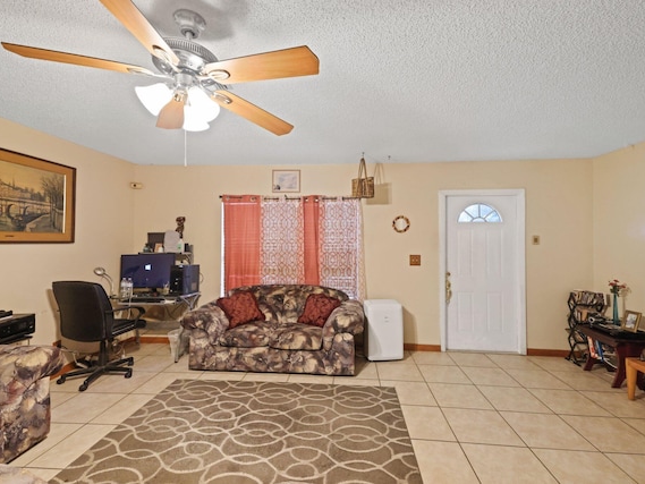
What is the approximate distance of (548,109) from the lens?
8.26 feet

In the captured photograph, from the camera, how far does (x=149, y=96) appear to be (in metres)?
1.75

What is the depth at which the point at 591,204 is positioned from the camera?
156 inches

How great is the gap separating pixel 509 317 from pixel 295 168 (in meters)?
3.42

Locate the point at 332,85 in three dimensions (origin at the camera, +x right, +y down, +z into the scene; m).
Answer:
(0.07, -1.06, 2.15)

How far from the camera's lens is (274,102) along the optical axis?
7.87ft

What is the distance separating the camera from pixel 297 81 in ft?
6.82

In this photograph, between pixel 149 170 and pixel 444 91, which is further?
pixel 149 170

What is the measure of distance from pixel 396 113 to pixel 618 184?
2.92m

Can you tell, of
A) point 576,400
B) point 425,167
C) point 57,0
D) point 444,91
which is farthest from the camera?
point 425,167

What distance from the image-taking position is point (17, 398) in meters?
2.03

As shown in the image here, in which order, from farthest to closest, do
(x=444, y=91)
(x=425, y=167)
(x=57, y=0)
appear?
1. (x=425, y=167)
2. (x=444, y=91)
3. (x=57, y=0)

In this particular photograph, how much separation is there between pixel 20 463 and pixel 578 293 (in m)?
5.32

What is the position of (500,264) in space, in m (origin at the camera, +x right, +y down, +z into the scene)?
(2.30, 0.29, 4.10)

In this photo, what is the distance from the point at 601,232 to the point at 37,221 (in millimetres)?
6212

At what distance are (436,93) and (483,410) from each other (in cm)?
256

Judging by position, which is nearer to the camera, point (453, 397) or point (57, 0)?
point (57, 0)

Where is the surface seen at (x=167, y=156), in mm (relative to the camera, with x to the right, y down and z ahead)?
(-1975, -1081, 4006)

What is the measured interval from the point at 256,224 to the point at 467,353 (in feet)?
10.6

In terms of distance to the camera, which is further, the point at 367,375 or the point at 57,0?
the point at 367,375

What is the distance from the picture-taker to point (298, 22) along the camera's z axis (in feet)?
5.08

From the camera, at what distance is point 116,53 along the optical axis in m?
1.81

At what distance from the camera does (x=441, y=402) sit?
9.17 feet
